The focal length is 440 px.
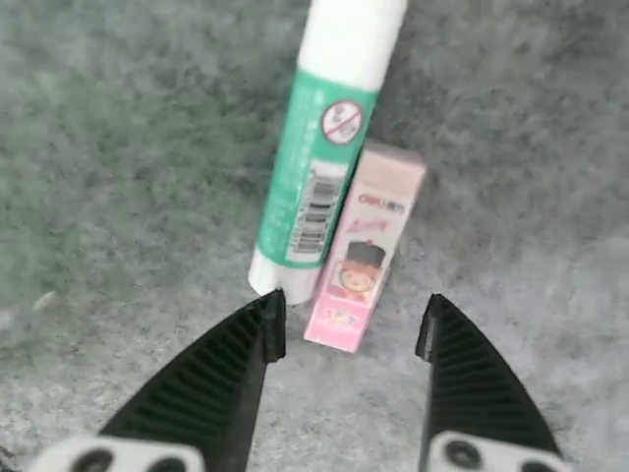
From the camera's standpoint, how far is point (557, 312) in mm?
140

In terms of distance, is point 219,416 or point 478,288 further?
point 478,288

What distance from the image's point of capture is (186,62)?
115mm

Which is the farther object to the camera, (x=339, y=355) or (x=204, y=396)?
(x=339, y=355)

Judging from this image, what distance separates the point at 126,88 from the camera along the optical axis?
11.9 cm

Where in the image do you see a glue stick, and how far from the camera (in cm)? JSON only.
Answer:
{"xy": [324, 147], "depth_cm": 10.4}

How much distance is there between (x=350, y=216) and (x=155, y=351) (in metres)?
0.092

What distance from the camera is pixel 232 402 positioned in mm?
91

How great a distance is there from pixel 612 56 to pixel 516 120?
2.6 centimetres

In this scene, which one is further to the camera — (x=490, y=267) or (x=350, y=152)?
(x=490, y=267)

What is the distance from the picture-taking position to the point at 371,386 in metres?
0.159

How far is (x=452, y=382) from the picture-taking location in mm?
94

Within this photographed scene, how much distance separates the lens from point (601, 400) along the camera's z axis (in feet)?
0.504

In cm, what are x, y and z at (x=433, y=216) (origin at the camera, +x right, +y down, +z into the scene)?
(3.2, -0.6, 12.9)

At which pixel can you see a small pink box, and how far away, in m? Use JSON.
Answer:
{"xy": [366, 260], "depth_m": 0.122}

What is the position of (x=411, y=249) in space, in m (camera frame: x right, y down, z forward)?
(0.026, 0.004, 0.134)

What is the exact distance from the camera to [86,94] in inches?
4.72
